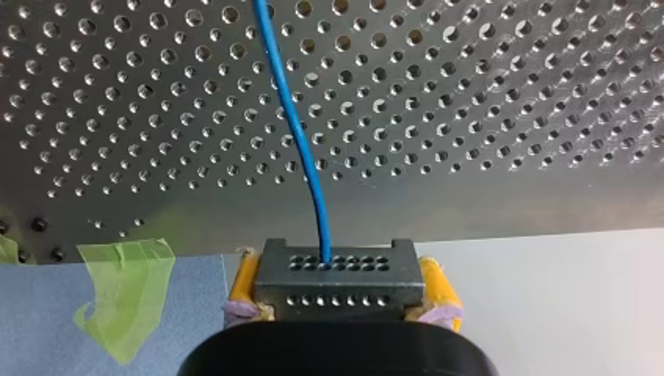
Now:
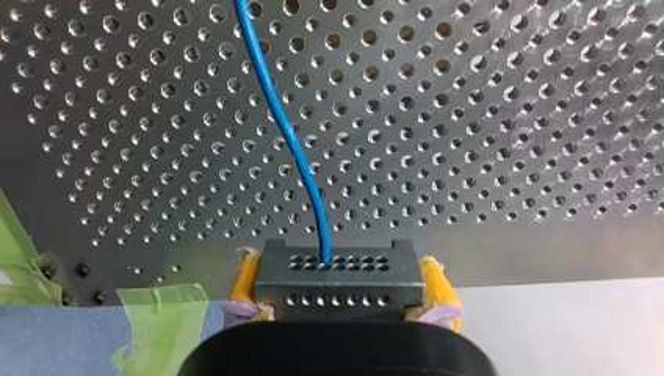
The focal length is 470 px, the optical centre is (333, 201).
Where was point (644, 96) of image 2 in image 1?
[623, 35]
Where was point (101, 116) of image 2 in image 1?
[49, 52]
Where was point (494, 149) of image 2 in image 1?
[469, 93]
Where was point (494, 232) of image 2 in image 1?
[468, 183]
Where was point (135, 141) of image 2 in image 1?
[88, 81]
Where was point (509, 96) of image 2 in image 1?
[486, 34]
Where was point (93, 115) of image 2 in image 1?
[41, 51]
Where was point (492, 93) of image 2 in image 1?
[468, 30]
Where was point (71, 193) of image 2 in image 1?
[22, 141]
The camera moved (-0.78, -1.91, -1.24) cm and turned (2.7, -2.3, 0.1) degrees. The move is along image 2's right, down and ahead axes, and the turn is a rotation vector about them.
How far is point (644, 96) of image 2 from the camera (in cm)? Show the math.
Same point in image 1: (623, 35)
Lens distortion: small
Corrected for the turn = (623, 35) rotated by (-2.7, 2.3, -0.1) degrees = (645, 55)
Parallax in y = 55 - 96 = -41 px
Pixels from centre = 55 - 201 = -146 px
Depth = (focal length × move down - pixels from centre × move ahead) / parallax = (470 × (-1.91) - (-146) × (-1.24)) / (-41) = (-897.7 - 181.04) / (-41) = -1078.74 / (-41) = 26.3 cm
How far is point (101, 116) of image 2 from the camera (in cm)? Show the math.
Same point in image 1: (49, 52)
Lens distortion: small
Corrected for the turn = (49, 52) rotated by (-2.7, 2.3, -0.1) degrees = (77, 80)
Parallax in y = 80 - 116 = -36 px
Pixels from centre = 80 - 201 = -121 px
Depth = (focal length × move down - pixels from centre × move ahead) / parallax = (470 × (-1.91) - (-121) × (-1.24)) / (-36) = (-897.7 - 150.04) / (-36) = -1047.74 / (-36) = 29.1 cm
